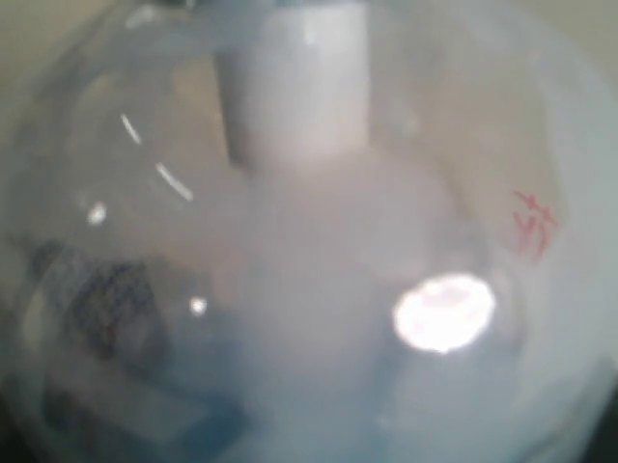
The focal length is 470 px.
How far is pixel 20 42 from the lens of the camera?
36.0cm

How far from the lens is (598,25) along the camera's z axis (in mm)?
312

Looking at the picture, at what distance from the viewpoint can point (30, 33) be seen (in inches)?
14.68
